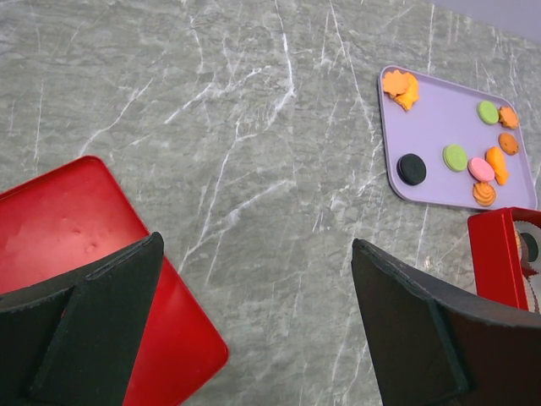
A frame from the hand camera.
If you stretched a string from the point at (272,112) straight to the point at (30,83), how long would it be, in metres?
0.266

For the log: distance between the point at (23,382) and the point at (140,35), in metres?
0.415

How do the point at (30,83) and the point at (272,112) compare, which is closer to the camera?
point at (30,83)

